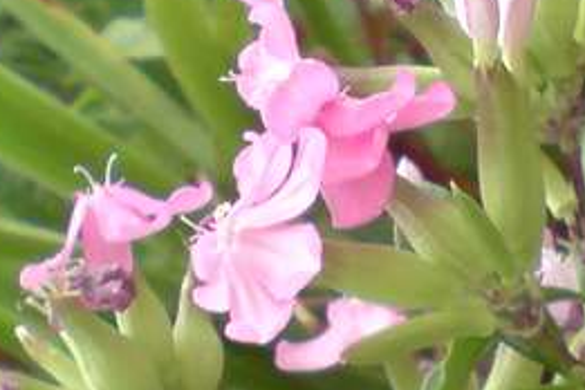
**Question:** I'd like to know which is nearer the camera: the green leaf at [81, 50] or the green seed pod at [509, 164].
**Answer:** the green seed pod

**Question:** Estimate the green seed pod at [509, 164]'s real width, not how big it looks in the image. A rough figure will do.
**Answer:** roughly 6mm

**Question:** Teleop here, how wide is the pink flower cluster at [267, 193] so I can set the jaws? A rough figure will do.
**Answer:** roughly 37mm

